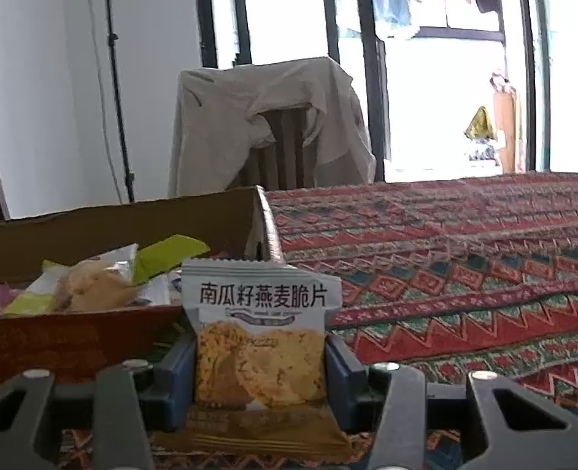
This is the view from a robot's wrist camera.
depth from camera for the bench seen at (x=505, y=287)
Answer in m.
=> approx. 0.330 m
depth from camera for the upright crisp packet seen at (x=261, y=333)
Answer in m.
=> approx. 0.142 m
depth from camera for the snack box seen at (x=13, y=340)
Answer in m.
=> approx. 0.189 m
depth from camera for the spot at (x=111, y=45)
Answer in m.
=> approx. 1.540 m
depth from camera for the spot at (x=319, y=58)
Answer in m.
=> approx. 1.125 m
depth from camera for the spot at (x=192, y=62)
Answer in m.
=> approx. 1.829 m
